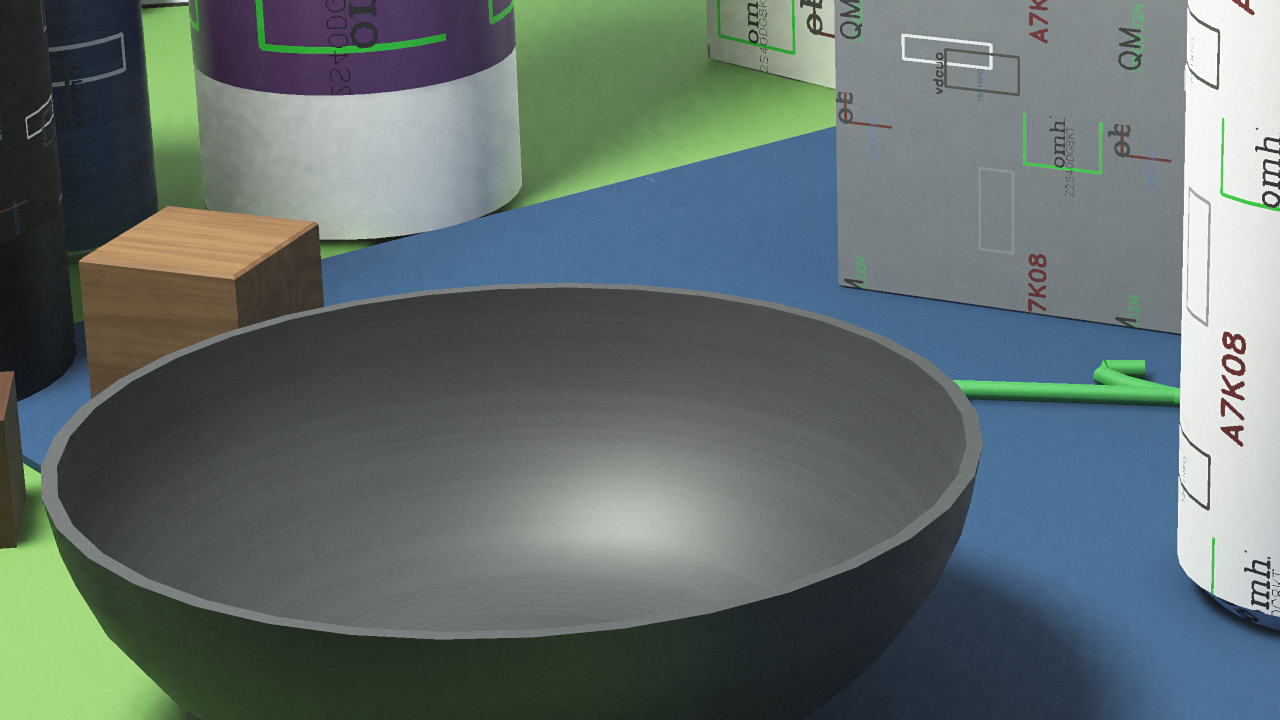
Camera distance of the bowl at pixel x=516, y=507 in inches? 30.4 in
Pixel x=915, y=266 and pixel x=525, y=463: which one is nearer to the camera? pixel x=525, y=463
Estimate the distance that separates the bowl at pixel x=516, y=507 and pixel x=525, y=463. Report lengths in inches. 0.4 in
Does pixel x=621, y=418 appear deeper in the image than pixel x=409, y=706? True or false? true
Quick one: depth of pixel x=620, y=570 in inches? 30.0 in
